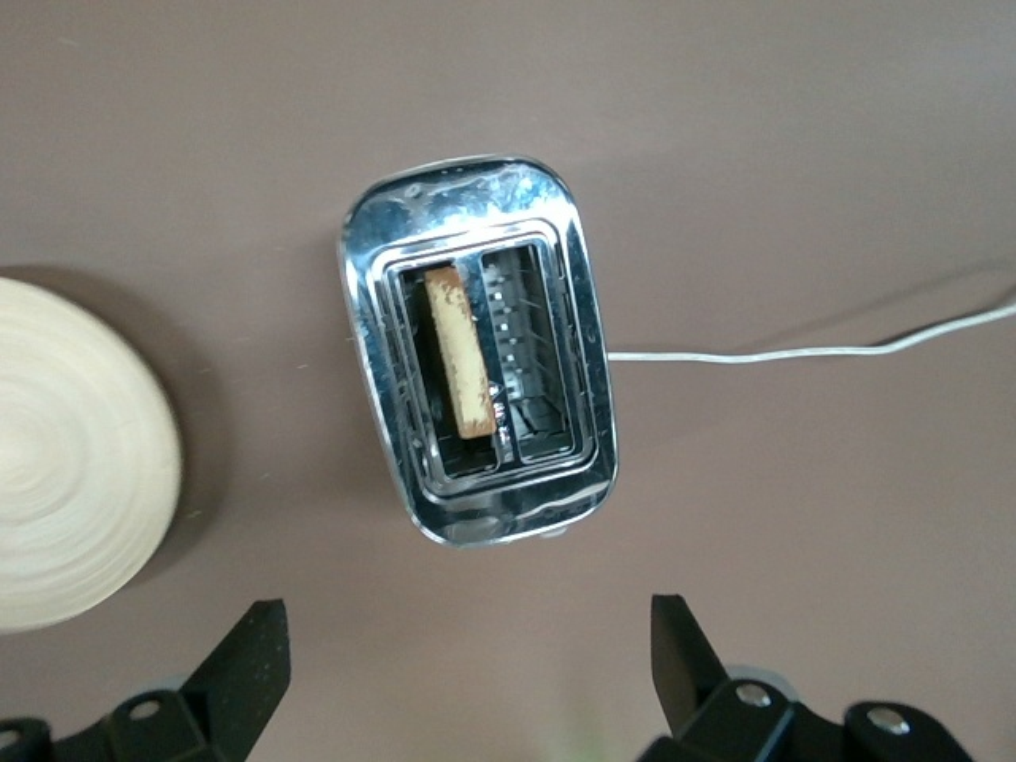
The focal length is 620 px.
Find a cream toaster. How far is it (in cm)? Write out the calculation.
Position in the image: (477, 223)
Edge pixels: (441, 162), (524, 537)
Size in pixels = √((524 − 441)² + (537 − 162)²) = 384 px
Physical size ≈ 24.8 cm
Distance from the camera = focal length × physical size ÷ size in pixels = 620 × 24.8 ÷ 384 = 40.0 cm
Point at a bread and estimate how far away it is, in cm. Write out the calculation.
Position in the image: (457, 350)
Edge pixels: (441, 267), (480, 437)
Size in pixels = √((480 − 441)² + (437 − 267)²) = 174 px
Physical size ≈ 10.9 cm
Distance from the camera = focal length × physical size ÷ size in pixels = 620 × 10.9 ÷ 174 = 38.8 cm
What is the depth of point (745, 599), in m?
0.67
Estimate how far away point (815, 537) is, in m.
0.66
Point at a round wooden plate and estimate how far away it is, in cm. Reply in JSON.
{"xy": [64, 451], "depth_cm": 51.5}
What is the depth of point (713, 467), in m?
0.63
